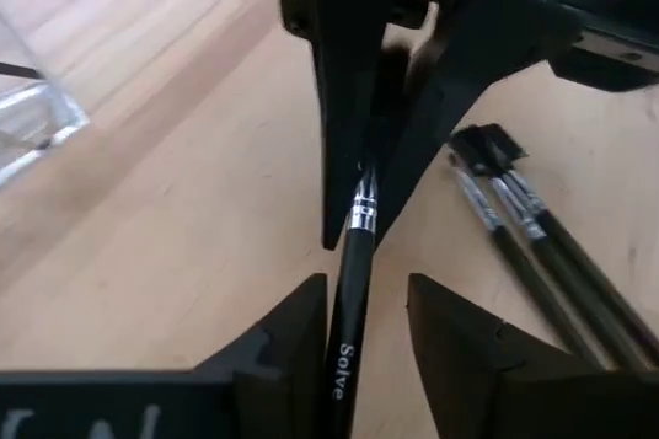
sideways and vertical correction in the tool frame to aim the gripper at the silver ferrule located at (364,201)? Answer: Go 0.1 centimetres left and 2.2 centimetres up.
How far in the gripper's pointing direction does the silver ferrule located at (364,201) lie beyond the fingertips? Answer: Around 1.6 centimetres forward.
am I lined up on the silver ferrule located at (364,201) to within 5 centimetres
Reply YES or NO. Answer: YES
